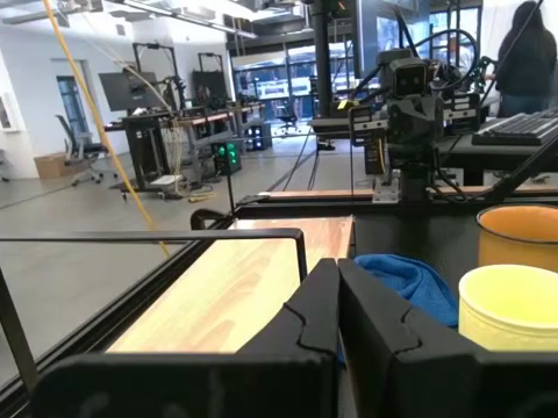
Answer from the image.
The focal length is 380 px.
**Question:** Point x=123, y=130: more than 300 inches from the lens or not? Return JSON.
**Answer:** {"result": false}

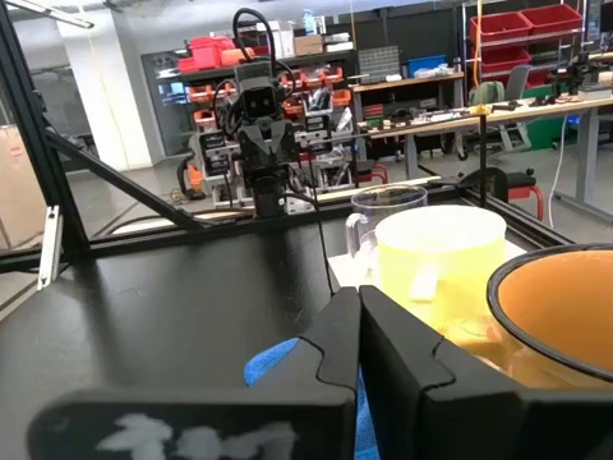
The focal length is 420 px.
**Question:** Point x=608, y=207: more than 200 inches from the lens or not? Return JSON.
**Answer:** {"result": false}

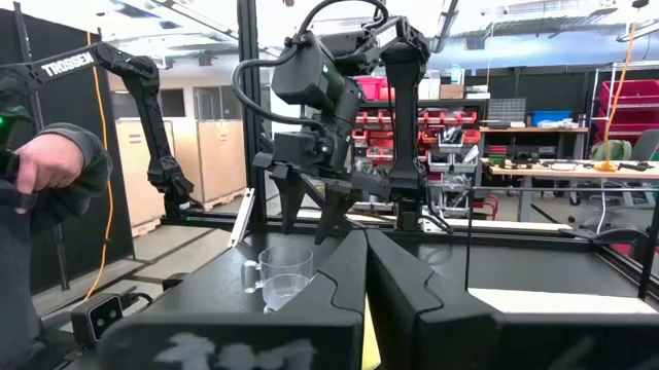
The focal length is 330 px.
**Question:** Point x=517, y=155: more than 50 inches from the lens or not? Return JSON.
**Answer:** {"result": true}

